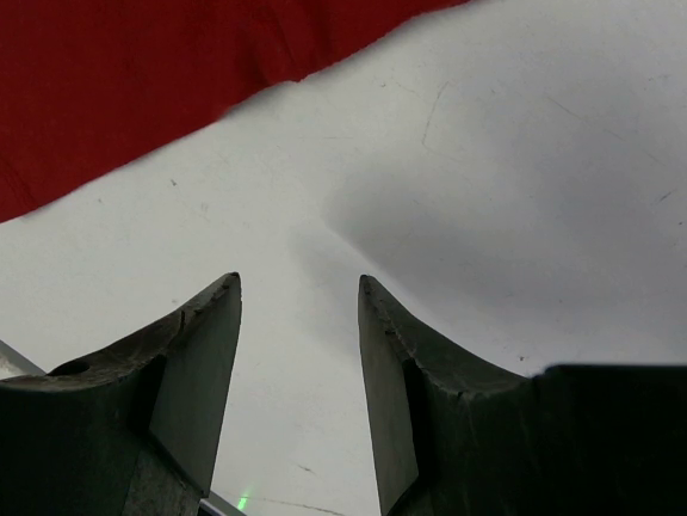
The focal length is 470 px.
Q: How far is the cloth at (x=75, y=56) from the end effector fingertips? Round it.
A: Close to 0.12 m.
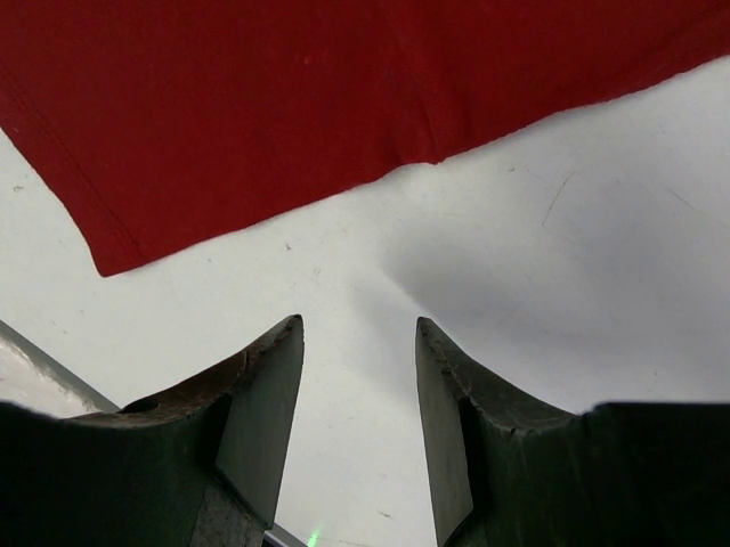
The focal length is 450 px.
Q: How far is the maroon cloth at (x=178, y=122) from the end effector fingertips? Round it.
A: Close to 0.10 m.
